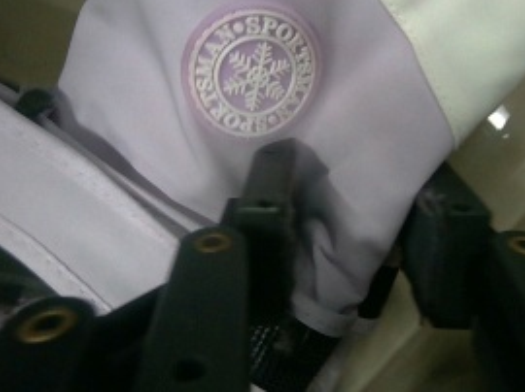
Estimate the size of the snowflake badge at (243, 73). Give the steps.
Real size ~ 2.6 cm
Endpoints: (186, 79), (317, 66)
Apparent size = sqrt((317 - 186)**2 + (79 - 66)**2) = 132 px
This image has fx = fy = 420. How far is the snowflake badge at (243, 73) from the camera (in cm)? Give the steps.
Depth = focal length * real size / apparent size = 420 * 2.6 / 132 = 8.3 cm
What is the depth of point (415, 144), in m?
0.09
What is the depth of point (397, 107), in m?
0.09
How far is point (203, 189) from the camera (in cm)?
8.9
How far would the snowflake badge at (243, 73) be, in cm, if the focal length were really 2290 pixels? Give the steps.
Depth = focal length * real size / apparent size = 2290 * 2.6 / 132 = 45.1 cm
